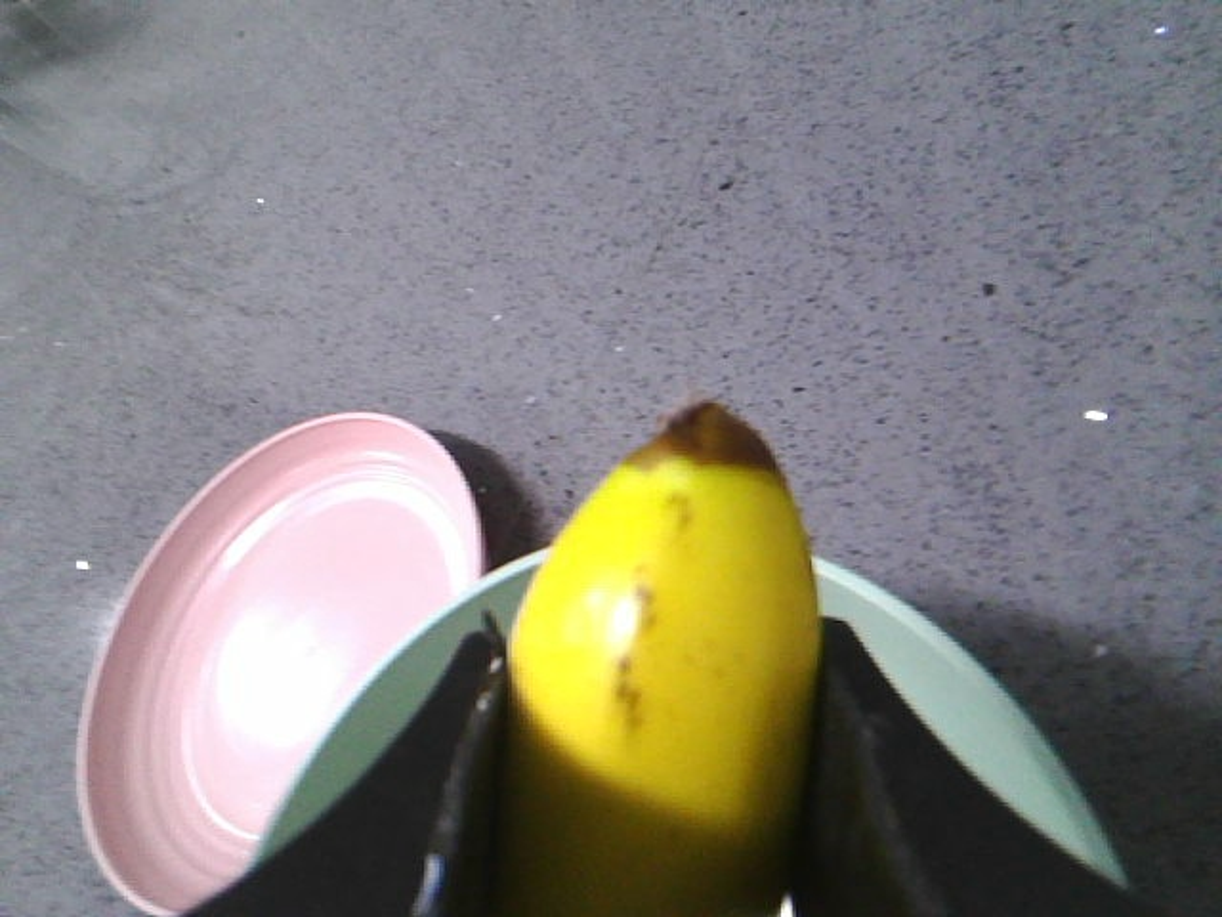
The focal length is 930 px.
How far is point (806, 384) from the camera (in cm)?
33.4
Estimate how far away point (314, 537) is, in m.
0.408
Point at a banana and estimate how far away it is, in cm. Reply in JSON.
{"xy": [663, 639], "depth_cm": 8.7}
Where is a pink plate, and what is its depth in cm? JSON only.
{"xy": [329, 543], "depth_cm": 40.3}
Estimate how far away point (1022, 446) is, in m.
0.288
